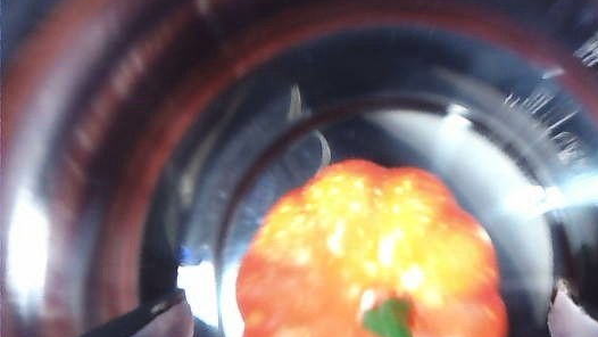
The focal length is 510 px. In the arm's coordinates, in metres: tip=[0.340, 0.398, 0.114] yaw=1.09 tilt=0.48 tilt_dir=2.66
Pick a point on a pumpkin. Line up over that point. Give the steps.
Pumpkin: at (370, 301)
Where the gripper would land: (372, 301)
Error right in the image: about -0.001 m
Error up in the image: about 0.002 m
Image right, in the arm's axes = (cos(yaw), sin(yaw)) = (cos(1.09), sin(1.09)) = (0.462, 0.887)
Image up, in the arm's axes = (-sin(yaw), cos(yaw)) = (-0.887, 0.462)
Move = error right * image right + error up * image up = -0.001 * (0.462, 0.887) + 0.002 * (-0.887, 0.462) = (-0.002, 0.000) m
Target = tip + move = (0.340, 0.398) + (-0.002, 0.000) = (0.338, 0.398) m
Length of the move = sqrt((-0.002)^2 + 0.000^2) = 0.002 m
Already lined up (within 0.02 m)? 0.002 < 0.02, so yes
